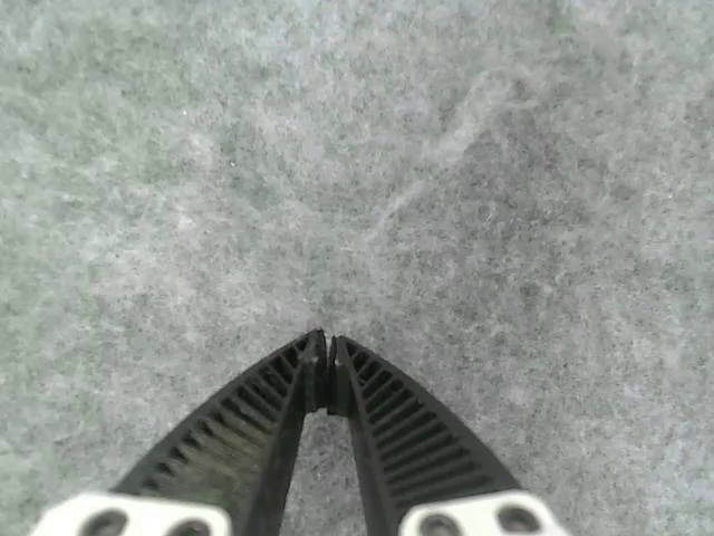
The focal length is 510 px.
Work out how far point 144,231 is from the camera's viewpoint. I need it in cm.
=> 13.6
Work out how far point 626,356 is from the camera's viewpoint. I need it in cm.
=> 15.2
Work out how far point 41,260 is from the camera's viewpoint. I need it in cm.
=> 13.2
Work out how far point 478,399 is from the camera's viewpoint. I need it in cm.
=> 14.5
Work out how far point 677,421 is from the camera's viewpoint. I need it in cm.
=> 15.3
Work out how far point 79,209 is from the camera's viewpoint. I need it in cm.
=> 13.4
Tell me the distance from the camera to point 38,136. I need it in cm.
=> 13.4
How far are point 38,136 and point 677,421 from each other (cm)?
=> 19.9
